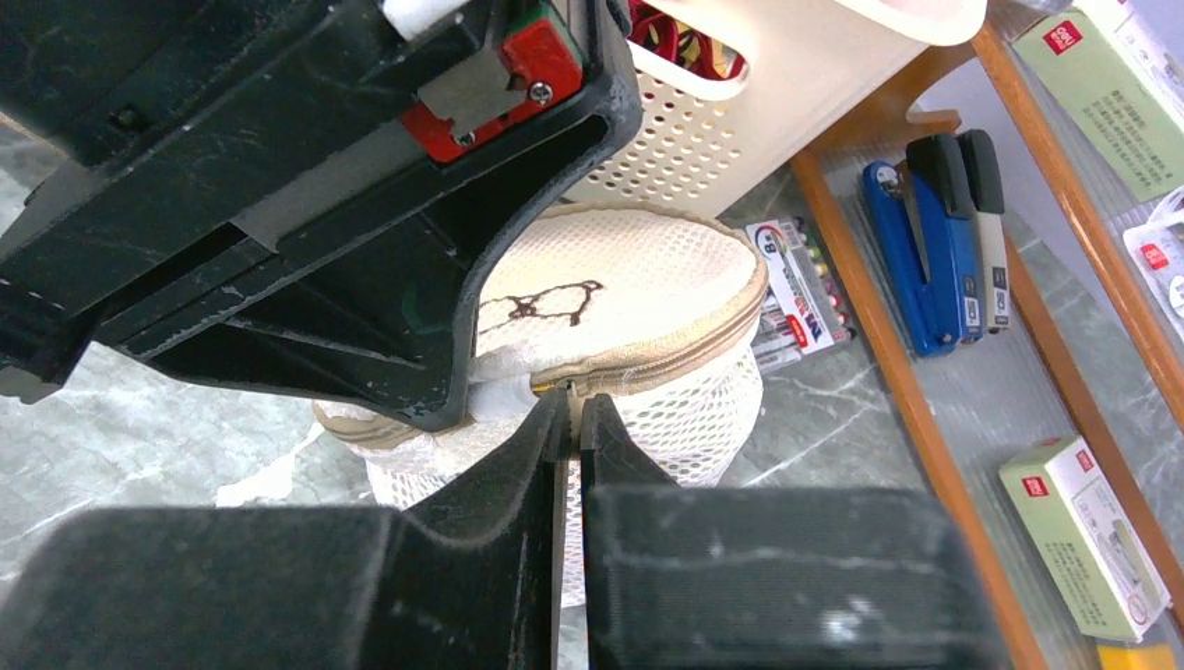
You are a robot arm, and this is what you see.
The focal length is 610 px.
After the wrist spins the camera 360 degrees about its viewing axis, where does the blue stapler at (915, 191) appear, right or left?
Right.
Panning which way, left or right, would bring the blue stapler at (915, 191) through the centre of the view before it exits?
Right.
